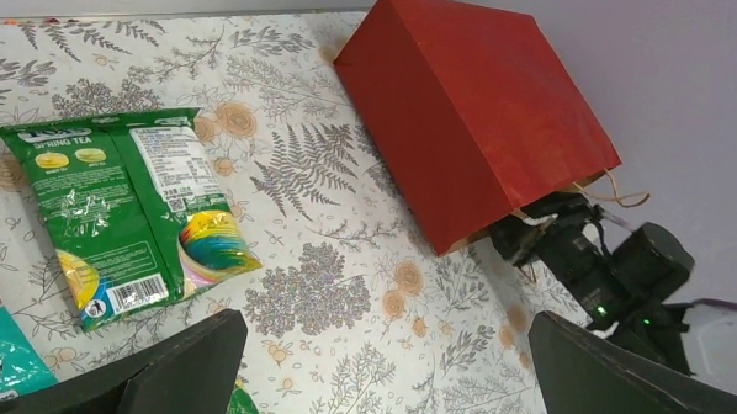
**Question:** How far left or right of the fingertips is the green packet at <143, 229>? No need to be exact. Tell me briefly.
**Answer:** 18 cm to the left, more or less.

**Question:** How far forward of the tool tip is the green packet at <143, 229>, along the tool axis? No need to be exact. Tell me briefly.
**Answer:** 15 cm in the pointing direction.

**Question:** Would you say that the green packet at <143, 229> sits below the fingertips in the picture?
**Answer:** No.

